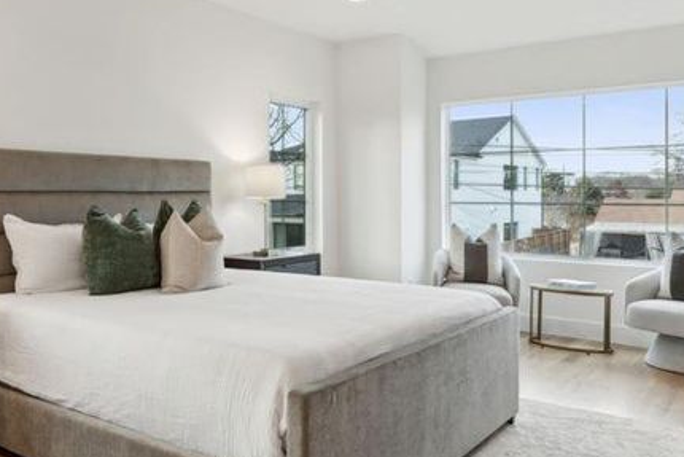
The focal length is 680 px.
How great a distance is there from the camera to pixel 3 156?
11.4 ft

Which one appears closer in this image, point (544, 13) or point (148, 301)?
point (148, 301)

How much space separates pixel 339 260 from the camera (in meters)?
6.82

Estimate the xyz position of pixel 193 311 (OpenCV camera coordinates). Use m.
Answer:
(-0.65, 0.36, 2.94)

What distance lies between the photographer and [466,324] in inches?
135

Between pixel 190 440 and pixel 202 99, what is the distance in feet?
10.7

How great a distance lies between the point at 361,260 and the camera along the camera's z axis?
675cm

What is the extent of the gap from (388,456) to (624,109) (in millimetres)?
4945

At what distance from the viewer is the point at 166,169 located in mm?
4646

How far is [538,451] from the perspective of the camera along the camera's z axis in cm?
366

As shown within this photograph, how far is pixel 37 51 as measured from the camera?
3.74 m

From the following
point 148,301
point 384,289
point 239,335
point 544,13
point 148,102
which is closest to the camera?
point 239,335

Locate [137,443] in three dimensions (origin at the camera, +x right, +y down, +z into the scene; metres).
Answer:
(-0.77, 0.80, 2.51)

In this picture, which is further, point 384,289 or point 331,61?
point 331,61

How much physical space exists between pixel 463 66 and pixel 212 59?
2.93m

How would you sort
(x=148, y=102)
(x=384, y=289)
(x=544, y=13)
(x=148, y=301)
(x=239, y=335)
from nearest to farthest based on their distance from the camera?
(x=239, y=335) < (x=148, y=301) < (x=384, y=289) < (x=148, y=102) < (x=544, y=13)

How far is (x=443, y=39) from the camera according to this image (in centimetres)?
654

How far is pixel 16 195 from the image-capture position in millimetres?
3571

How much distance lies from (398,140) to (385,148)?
143mm

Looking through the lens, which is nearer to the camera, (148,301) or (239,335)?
(239,335)

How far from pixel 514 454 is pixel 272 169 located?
271cm

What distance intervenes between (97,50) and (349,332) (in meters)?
2.65

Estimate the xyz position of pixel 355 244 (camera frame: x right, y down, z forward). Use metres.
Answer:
(0.09, 0.14, 6.76)
